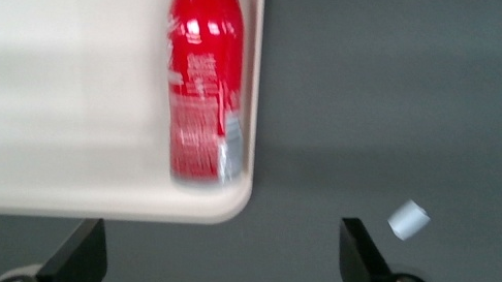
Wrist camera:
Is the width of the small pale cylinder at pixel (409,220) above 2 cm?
yes
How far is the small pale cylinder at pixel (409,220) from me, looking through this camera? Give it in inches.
About 13.3 in.
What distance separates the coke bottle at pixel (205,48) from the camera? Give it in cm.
25.7 cm from the camera.
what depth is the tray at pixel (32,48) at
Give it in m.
Roughly 0.299 m.
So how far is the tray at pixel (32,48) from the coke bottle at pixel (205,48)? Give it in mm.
~141 mm
